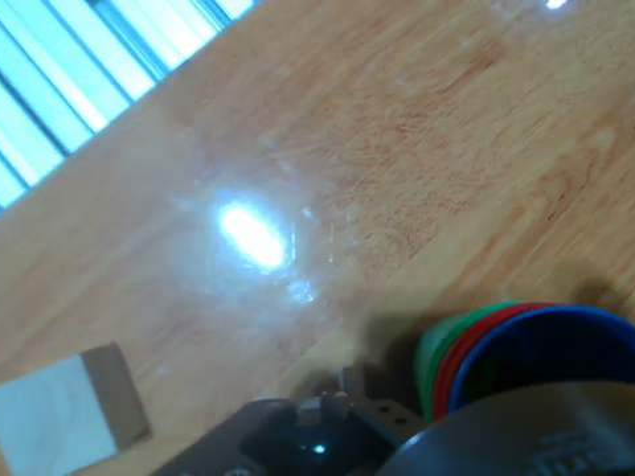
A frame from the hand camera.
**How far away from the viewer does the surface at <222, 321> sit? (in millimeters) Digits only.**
326

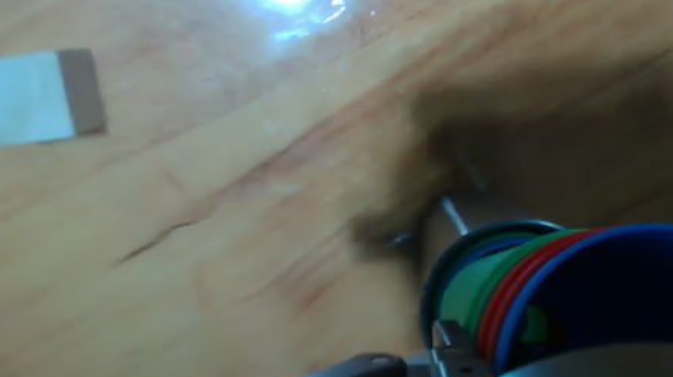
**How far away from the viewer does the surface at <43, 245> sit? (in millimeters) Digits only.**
455

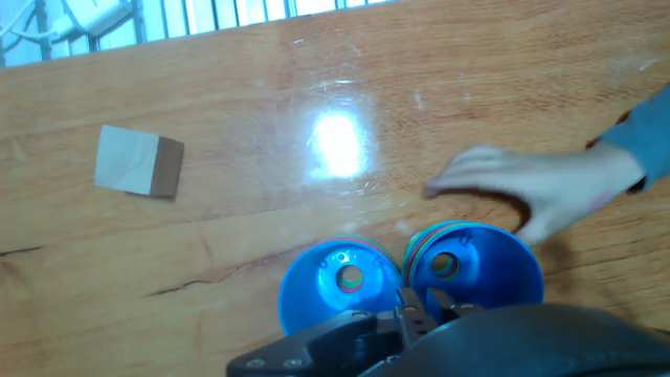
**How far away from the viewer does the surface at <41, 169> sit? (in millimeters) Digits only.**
431

